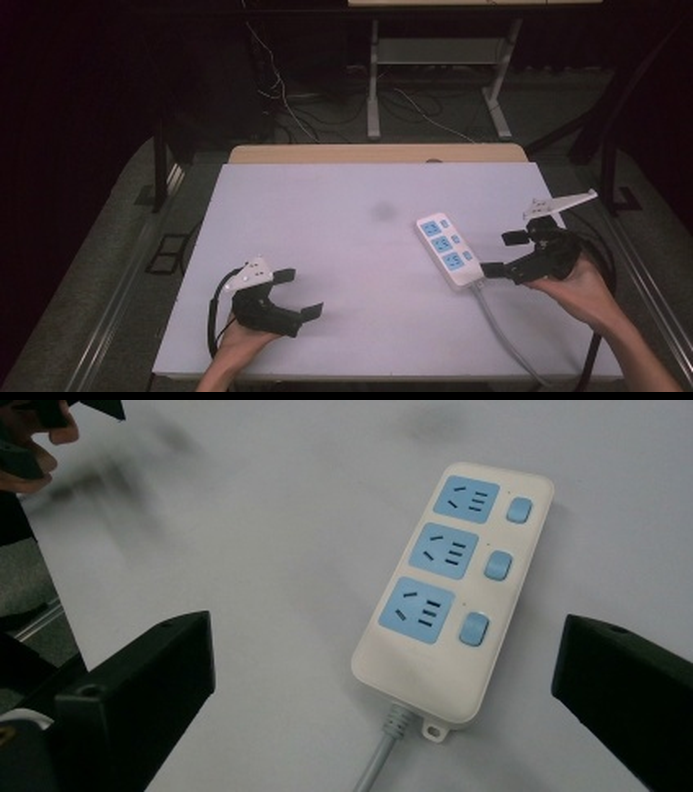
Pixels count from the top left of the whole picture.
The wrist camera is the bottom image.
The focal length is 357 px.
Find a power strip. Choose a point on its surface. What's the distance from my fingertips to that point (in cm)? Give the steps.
Where the fingertips would meet: at (374, 616), depth ≈ 11.2 cm
Power strip: at (453, 592), depth ≈ 20.1 cm
Forward = object depth − fingertip depth = 20.1 − 11.2 = 8.9 cm
Right of the fingertips ≈ 5.2 cm
Down from the fingertips ≈ -0.9 cm
Straight-line distance = √(forward² + right² + down²) = √(8.9² + 5.2² + (-0.9)²) = 10.3 cm
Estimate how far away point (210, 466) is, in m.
0.350
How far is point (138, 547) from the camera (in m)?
0.320
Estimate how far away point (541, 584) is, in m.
0.222
